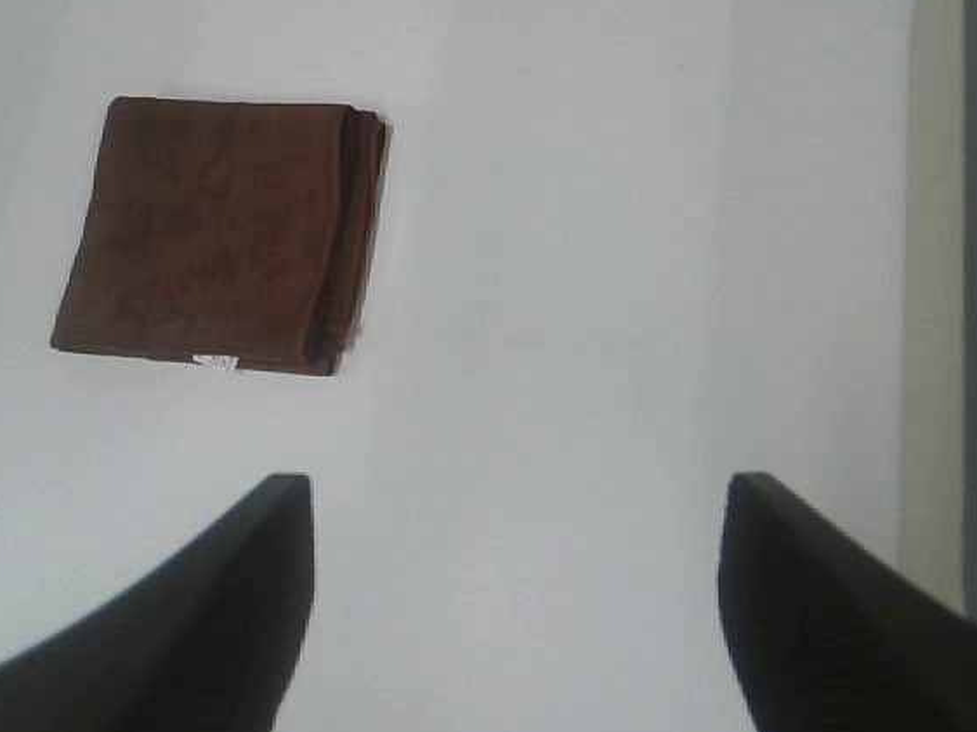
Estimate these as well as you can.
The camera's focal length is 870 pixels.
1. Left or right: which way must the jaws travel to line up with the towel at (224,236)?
left
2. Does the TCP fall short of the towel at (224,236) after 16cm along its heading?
Yep
